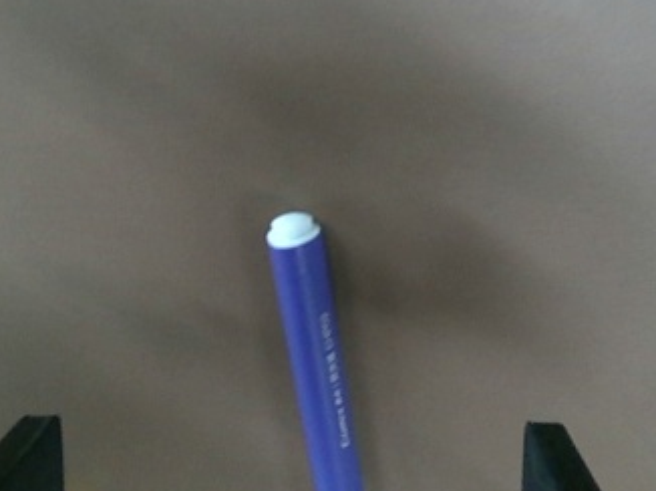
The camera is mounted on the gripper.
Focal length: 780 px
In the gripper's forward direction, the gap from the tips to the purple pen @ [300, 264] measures 6.0 cm.
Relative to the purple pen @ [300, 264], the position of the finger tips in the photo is lower.
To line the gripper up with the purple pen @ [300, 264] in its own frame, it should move 0.2 cm left and 2.3 cm up.
